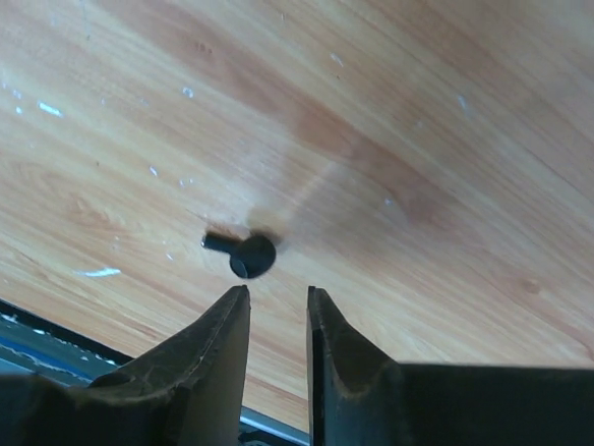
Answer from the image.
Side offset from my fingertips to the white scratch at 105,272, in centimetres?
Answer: That's 9.2 centimetres to the left.
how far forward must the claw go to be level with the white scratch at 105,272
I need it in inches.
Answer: Still 2.0 inches.
